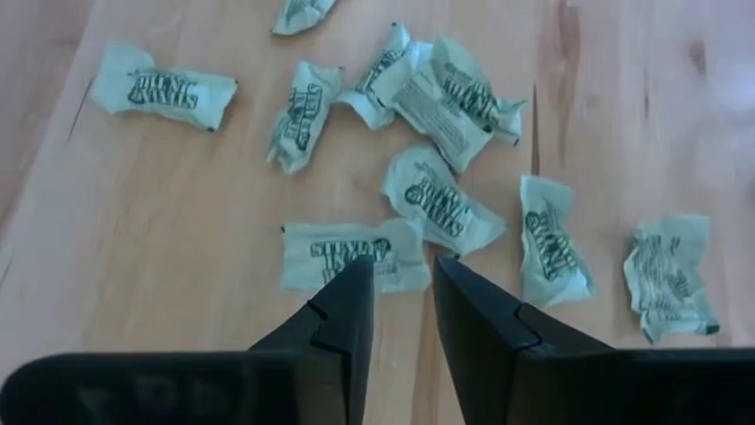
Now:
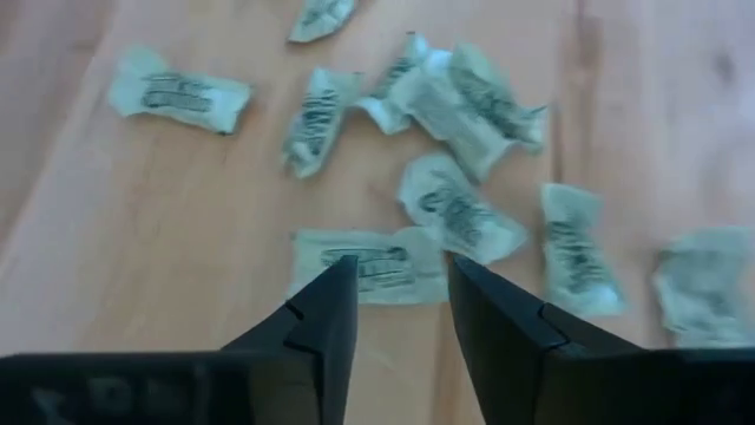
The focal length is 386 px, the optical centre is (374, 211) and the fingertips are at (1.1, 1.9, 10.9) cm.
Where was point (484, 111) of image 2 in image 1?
[466, 105]
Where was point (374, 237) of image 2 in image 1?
[360, 229]
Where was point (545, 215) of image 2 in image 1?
[523, 206]
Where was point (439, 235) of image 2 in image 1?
[422, 226]
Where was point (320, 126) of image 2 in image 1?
[306, 122]
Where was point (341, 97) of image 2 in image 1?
[326, 92]
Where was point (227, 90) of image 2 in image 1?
[212, 85]
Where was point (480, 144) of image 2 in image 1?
[461, 138]
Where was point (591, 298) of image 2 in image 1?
[564, 284]
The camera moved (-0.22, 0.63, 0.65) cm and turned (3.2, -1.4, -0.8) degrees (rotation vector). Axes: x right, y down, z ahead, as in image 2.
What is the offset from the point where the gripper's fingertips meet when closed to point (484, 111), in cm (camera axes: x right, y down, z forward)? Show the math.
In image 1: (466, 105)
Lens distortion: small
Without the rotation = (466, 105) rotated by (-3.2, 1.4, 0.8) degrees = (476, 129)
Parallax in y = 129 - 111 = 18 px
Pixels from centre = 129 - 211 = -82 px
Depth = (focal length · move down - pixels from centre · move ahead) / parallax = (386 · 0.63 - (-82) · 0.65) / 18 = (243.18 - (-53.3)) / 18 = 296.48 / 18 = 16.5 cm
Right of the camera = (x - centre x) · depth / focal length = (484 - 374) · 16.5 / 386 = 4.7 cm
Down from the camera = (y - centre y) · depth / focal length = (111 - 211) · 16.5 / 386 = -4.3 cm
From the fingertips = (right, down, depth) - fingertips = (4.7, -4.3, 16.5) - (1.1, 1.9, 10.9) = (3.6, -6.2, 5.6) cm
Between the fingers? no
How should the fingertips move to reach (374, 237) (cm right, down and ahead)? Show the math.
In image 1: (360, 229)
Lens distortion: small
Without the rotation = (360, 229) rotated by (-3.2, 1.4, 0.8) degrees = (369, 251)
Parallax in y = 251 - 237 = 14 px
Pixels from centre = 251 - 211 = 40 px
Depth = (focal length · move down - pixels from centre · move ahead) / parallax = (386 · 0.63 - 40 · 0.65) / 14 = (243.18 - 26) / 14 = 217.18 / 14 = 15.5 cm
Right of the camera = (x - centre x) · depth / focal length = (374 - 374) · 15.5 / 386 = 0.0 cm
Down from the camera = (y - centre y) · depth / focal length = (237 - 211) · 15.5 / 386 = 1.0 cm
From the fingertips = (right, down, depth) - fingertips = (0.0, 1.0, 15.5) - (1.1, 1.9, 10.9) = (-1.1, -0.9, 4.6) cm
Between the fingers? no
